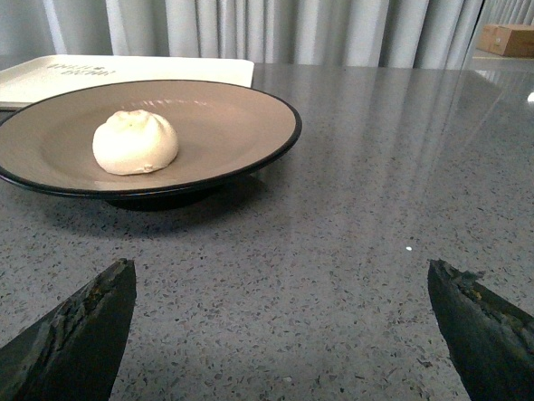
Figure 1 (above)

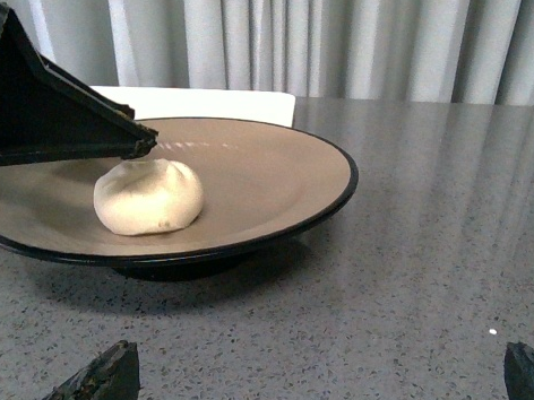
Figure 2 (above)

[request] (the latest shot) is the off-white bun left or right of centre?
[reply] left
